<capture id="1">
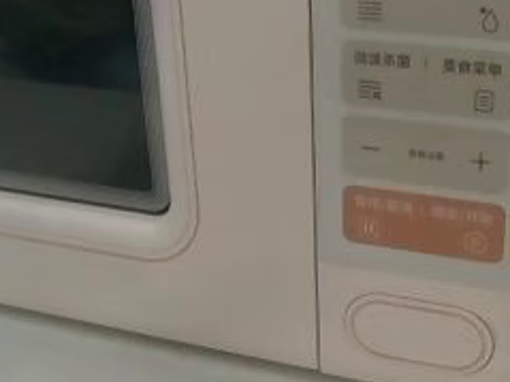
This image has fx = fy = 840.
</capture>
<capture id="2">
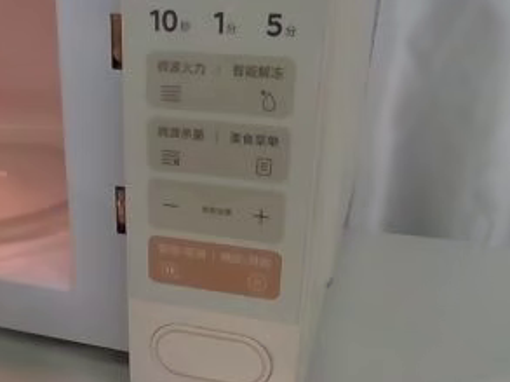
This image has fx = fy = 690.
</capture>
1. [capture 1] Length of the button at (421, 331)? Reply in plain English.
The physical length of the button at (421, 331) comes to roughly 2.2 inches.
